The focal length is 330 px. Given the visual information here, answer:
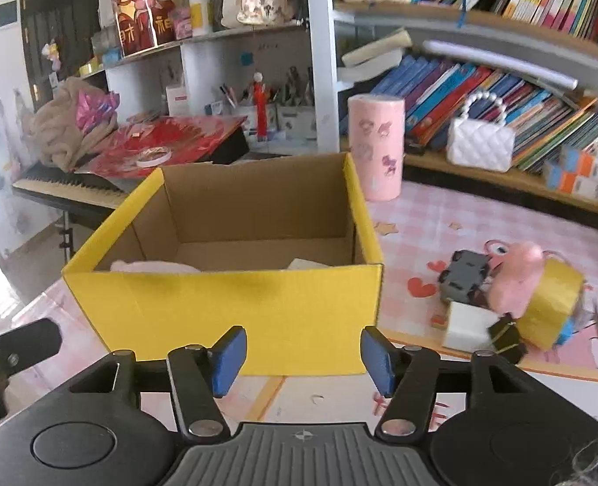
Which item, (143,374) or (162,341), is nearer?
(143,374)

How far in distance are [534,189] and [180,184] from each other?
0.58 metres

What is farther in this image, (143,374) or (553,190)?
(553,190)

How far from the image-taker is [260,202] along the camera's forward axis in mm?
398

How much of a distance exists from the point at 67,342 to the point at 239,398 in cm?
22.1

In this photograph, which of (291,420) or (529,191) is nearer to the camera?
(291,420)

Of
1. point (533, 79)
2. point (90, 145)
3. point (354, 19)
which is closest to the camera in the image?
point (533, 79)

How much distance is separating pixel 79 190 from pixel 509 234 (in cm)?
88.8

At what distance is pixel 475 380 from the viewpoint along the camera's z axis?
6.8 cm

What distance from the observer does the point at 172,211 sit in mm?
410

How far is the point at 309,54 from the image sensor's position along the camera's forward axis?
0.81 meters

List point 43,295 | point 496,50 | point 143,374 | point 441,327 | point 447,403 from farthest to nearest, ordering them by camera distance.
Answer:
point 496,50, point 43,295, point 441,327, point 447,403, point 143,374

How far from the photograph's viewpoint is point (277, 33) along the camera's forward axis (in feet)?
2.68

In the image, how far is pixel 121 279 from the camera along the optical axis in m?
0.20

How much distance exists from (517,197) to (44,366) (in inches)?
30.26

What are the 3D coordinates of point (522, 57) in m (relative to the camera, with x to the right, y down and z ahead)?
(0.444, -0.378, 0.462)

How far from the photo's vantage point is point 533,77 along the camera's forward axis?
1.414ft

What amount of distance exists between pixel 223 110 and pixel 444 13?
628 mm

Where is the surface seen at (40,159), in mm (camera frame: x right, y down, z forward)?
(-922, -309, 867)

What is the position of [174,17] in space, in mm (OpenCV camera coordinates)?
(-338, -617, 689)

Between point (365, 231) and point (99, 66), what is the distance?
1251 millimetres

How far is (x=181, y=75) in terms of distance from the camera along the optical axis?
103.6 cm

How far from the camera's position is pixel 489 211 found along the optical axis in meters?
0.47
